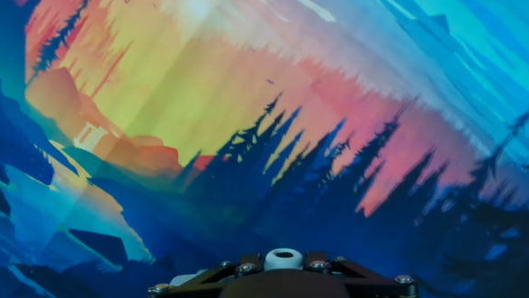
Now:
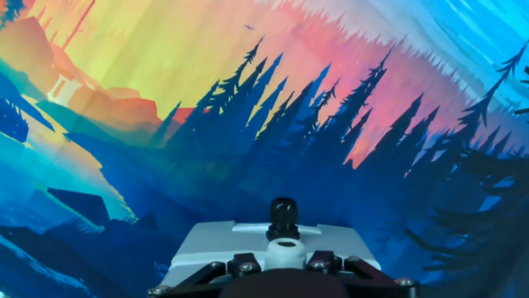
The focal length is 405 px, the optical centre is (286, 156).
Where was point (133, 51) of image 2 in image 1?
[158, 101]
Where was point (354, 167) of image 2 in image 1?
[366, 215]
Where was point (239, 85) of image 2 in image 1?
[258, 135]
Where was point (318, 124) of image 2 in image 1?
[333, 173]
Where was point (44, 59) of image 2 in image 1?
[72, 107]
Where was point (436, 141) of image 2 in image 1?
[446, 193]
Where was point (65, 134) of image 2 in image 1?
[88, 178]
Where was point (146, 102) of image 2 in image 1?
[168, 149]
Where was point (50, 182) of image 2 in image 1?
[72, 223]
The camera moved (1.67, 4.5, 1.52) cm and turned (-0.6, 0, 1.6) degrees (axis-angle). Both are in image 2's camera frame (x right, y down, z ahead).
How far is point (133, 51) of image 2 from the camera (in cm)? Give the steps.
Same point in image 1: (158, 101)
Lens distortion: small
With the camera's turn undone = (158, 101) rotated by (0.6, 0, -1.6) degrees = (156, 100)
Shift in y = 100 - 51 = 49 px
Pixels from centre = 100 - 156 = -56 px
Depth = (focal length * move down - pixels from centre * move ahead) / shift = (405 * 4.5 - (-56) * 1.52) / 49 = (1822.5 - (-85.12)) / 49 = 1907.62 / 49 = 38.9 cm
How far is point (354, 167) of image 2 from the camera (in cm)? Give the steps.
Same point in image 1: (366, 215)
Lens distortion: small
With the camera's turn undone = (366, 215) rotated by (0.6, 0, -1.6) degrees = (367, 208)
Shift in y = 208 - 167 = 41 px
Pixels from centre = 208 - 156 = 52 px
Depth = (focal length * move down - pixels from centre * move ahead) / shift = (405 * 4.5 - 52 * 1.52) / 41 = (1822.5 - 79.04) / 41 = 1743.46 / 41 = 42.5 cm
